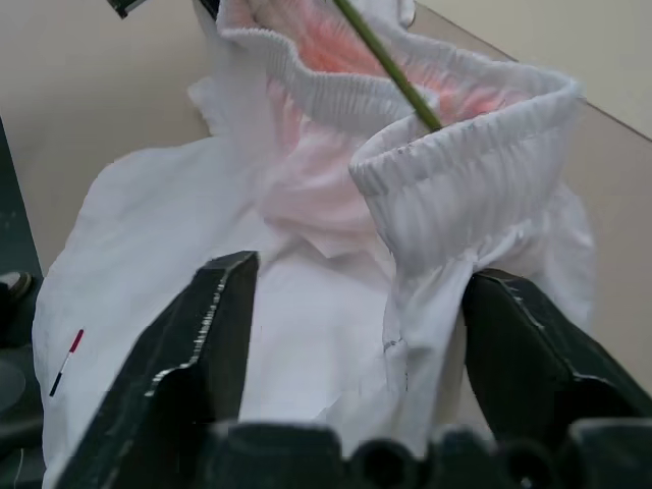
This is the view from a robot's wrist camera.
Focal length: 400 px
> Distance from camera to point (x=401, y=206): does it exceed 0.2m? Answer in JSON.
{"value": false}
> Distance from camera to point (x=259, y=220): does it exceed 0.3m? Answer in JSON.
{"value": false}
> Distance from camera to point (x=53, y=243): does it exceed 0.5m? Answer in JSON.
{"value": false}
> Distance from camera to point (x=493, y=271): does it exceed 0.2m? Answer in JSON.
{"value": false}
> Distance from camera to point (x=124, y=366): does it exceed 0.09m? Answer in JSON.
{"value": false}
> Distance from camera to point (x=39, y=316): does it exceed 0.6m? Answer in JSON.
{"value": false}
